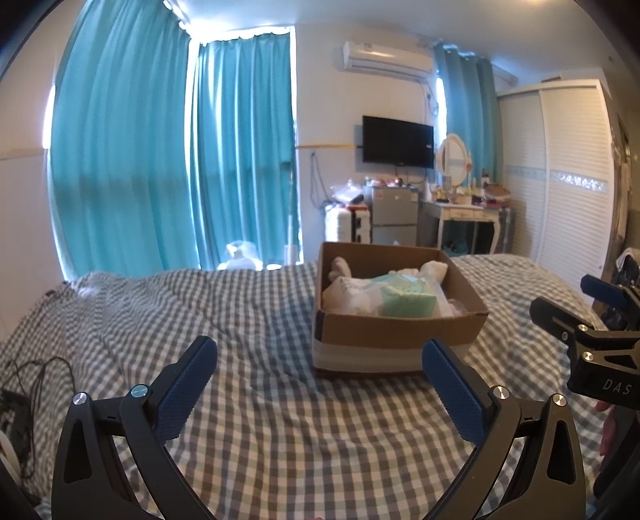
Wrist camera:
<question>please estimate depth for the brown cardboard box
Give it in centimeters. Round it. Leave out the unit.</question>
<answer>22</answer>
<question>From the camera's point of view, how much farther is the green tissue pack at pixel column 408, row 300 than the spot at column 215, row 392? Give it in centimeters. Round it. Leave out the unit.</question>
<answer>4</answer>
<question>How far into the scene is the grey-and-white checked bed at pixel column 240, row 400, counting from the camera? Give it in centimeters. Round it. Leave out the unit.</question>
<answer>23</answer>
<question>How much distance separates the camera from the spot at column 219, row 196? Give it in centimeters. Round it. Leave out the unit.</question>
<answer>192</answer>
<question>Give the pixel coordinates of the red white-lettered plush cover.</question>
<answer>red white-lettered plush cover not found</answer>
